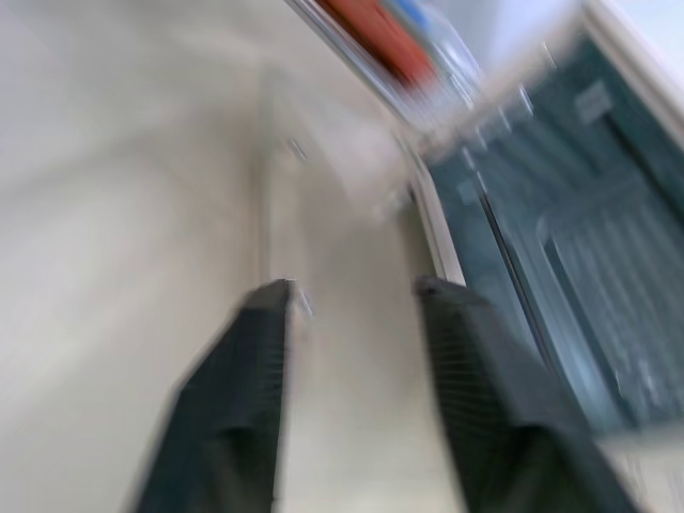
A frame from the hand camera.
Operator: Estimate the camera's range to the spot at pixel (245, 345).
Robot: approximately 0.071 metres
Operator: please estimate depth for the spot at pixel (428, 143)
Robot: approximately 0.350 metres
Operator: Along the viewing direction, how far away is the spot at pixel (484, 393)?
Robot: approximately 0.064 metres
